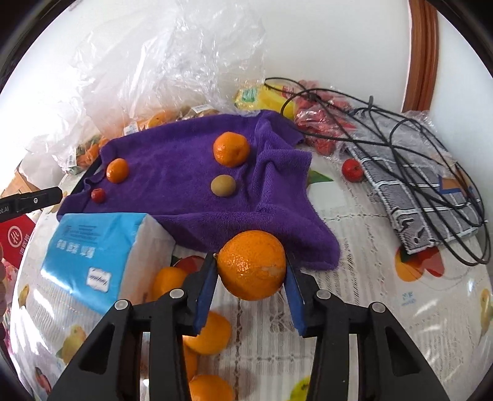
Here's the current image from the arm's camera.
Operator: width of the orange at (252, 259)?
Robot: ~3.9 cm
